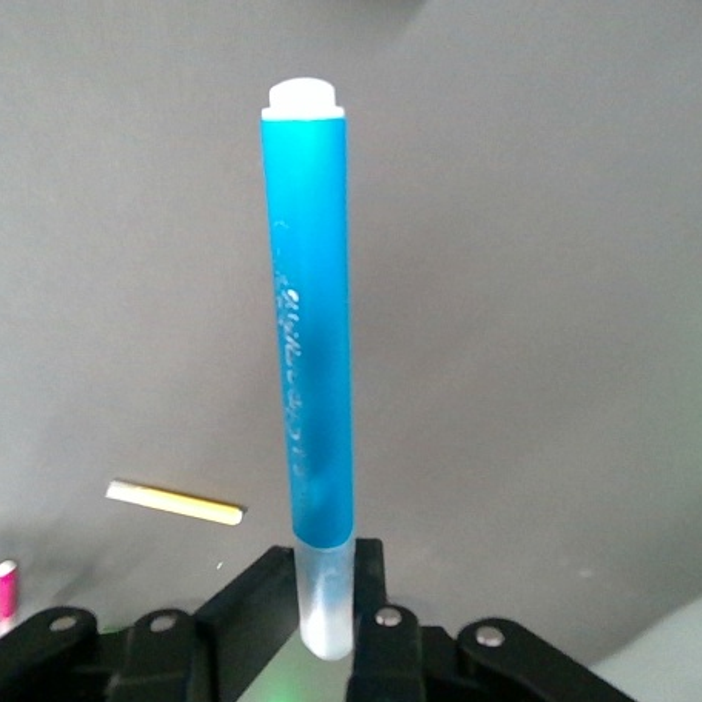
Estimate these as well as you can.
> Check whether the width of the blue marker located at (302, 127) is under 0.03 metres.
Yep.
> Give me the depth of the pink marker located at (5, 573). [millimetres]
About 667 millimetres.
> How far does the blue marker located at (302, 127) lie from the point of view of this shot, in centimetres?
About 9.3 centimetres.
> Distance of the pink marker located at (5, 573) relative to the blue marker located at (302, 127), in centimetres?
About 73.7 centimetres.
